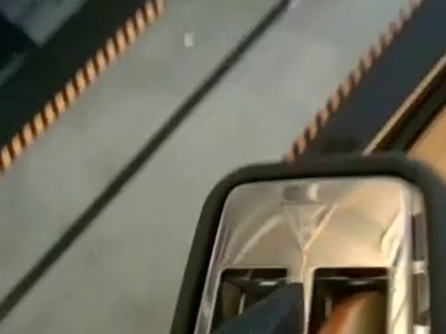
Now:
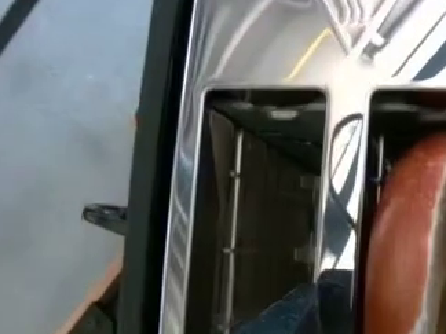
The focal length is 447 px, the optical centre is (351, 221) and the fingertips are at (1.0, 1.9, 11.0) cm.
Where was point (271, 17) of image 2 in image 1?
[262, 229]
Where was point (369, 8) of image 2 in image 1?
[314, 223]
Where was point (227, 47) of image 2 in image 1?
[237, 246]
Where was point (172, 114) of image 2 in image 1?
[201, 283]
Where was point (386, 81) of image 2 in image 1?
[322, 263]
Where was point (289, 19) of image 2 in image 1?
[271, 230]
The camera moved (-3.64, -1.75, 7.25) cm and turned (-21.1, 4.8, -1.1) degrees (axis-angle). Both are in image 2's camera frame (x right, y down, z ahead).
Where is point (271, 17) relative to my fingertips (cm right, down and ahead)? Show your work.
Match in image 1: (262, 229)
Lens distortion: small
Corrected for the turn = (262, 229) rotated by (21.1, -4.8, 1.1) degrees = (216, 54)
Disparity in x = 216 - 271 = -55 px
Pixels from centre = 216 - 351 = -135 px
Depth = (focal length * move right - pixels from centre * move ahead) / disparity = (447 * (-3.64) - (-135) * 7.25) / (-55) = (-1627.08 - (-978.75)) / (-55) = -648.33 / (-55) = 11.8 cm
Right of the camera = (x - centre x) * depth / focal length = (271 - 351) * 11.8 / 447 = -2.1 cm
Down from the camera = (y - centre y) * depth / focal length = (17 - 221) * 11.8 / 447 = -5.4 cm
From the fingertips = (right, down, depth) - fingertips = (-2.1, -5.4, 11.8) - (1.0, 1.9, 11.0) = (-3.1, -7.3, 0.8) cm
If I closed now, would that point be between the fingertips? no
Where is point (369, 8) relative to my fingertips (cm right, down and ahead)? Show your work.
Match in image 1: (314, 223)
Lens distortion: small
Corrected for the turn = (314, 223) rotated by (21.1, -4.8, 1.1) degrees = (273, 49)
Disparity in x = 273 - 369 = -96 px
Pixels from centre = 273 - 351 = -78 px
Depth = (focal length * move right - pixels from centre * move ahead) / disparity = (447 * (-3.64) - (-78) * 7.25) / (-96) = (-1627.08 - (-565.5)) / (-96) = -1061.58 / (-96) = 11.1 cm
Right of the camera = (x - centre x) * depth / focal length = (369 - 351) * 11.1 / 447 = 0.4 cm
Down from the camera = (y - centre y) * depth / focal length = (8 - 221) * 11.1 / 447 = -5.3 cm
From the fingertips = (right, down, depth) - fingertips = (0.4, -5.3, 11.1) - (1.0, 1.9, 11.0) = (-0.6, -7.2, 0.1) cm
If I closed now, would that point be between the fingertips? no
